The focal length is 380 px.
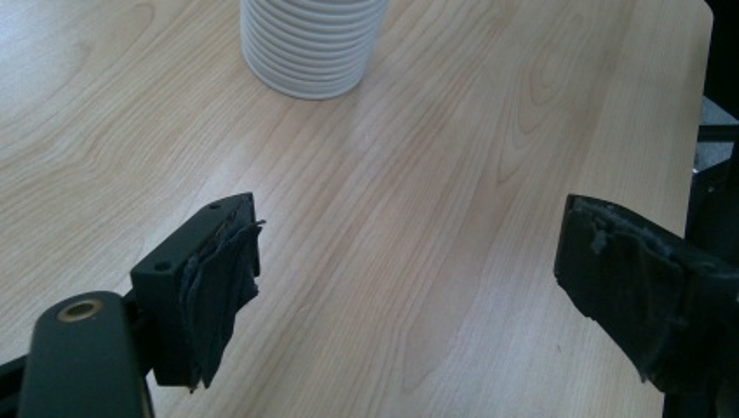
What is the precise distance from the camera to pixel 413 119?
0.738 feet

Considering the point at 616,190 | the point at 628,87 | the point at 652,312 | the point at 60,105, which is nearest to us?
the point at 652,312

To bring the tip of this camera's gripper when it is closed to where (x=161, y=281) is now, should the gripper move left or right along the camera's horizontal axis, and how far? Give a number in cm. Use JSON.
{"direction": "left", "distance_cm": 4.4}

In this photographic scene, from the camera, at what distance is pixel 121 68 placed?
0.623 ft

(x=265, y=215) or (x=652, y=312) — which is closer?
(x=652, y=312)

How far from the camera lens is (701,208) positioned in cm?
28.0

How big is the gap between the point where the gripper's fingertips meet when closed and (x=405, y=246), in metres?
0.082

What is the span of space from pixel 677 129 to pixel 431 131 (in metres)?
0.209

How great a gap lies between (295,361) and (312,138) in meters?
0.111

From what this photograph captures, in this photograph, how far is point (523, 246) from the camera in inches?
8.25

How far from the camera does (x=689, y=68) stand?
0.325m

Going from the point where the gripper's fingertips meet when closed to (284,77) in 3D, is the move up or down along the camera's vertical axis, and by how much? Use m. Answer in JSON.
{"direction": "up", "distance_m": 0.071}

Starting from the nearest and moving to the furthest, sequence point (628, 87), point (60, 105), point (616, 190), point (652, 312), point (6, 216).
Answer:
point (652, 312) → point (6, 216) → point (60, 105) → point (616, 190) → point (628, 87)

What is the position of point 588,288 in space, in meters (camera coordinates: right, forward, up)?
(0.043, 0.074, -0.016)

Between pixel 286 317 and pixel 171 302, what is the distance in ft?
0.344

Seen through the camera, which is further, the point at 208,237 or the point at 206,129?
the point at 206,129

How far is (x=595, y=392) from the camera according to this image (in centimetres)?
18.7

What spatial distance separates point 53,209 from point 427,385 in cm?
17.7

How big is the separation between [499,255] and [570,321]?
0.165 feet

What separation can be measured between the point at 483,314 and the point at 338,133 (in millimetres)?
121

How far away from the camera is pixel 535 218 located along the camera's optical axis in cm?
21.9

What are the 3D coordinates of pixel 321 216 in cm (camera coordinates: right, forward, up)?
(-2.4, 18.6, -0.4)

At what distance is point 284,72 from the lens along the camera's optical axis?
195 mm

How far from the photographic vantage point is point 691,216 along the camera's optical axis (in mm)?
275

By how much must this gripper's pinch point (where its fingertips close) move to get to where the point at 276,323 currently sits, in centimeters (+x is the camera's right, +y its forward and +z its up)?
(-5.0, 5.0, -4.7)

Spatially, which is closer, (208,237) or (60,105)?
(208,237)

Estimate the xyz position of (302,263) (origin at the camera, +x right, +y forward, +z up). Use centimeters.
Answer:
(-3.1, 17.5, -2.5)
